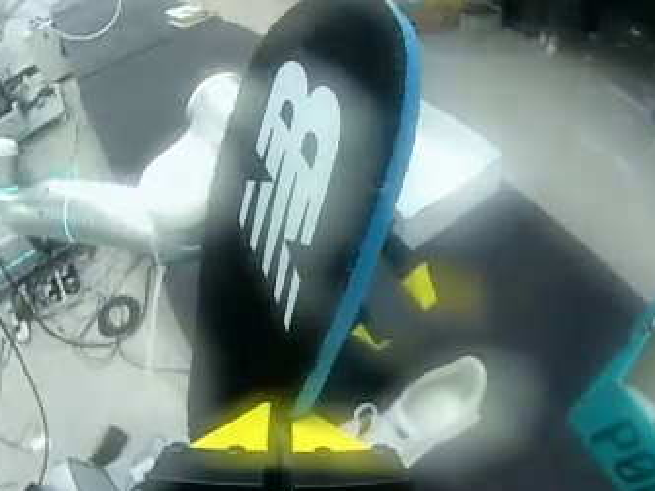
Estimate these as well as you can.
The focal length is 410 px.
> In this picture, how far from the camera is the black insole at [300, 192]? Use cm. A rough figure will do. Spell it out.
Twelve centimetres.
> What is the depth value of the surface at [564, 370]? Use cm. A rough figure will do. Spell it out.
Fifty-six centimetres.
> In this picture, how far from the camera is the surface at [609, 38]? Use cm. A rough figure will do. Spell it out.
Three hundred two centimetres.
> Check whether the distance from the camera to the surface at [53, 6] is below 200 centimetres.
Nope.
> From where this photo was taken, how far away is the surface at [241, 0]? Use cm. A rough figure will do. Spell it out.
Three hundred ninety-seven centimetres.
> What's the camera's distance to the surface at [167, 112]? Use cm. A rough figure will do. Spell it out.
One hundred nine centimetres.
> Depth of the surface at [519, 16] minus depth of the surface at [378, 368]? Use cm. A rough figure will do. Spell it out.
Two hundred sixty-four centimetres.
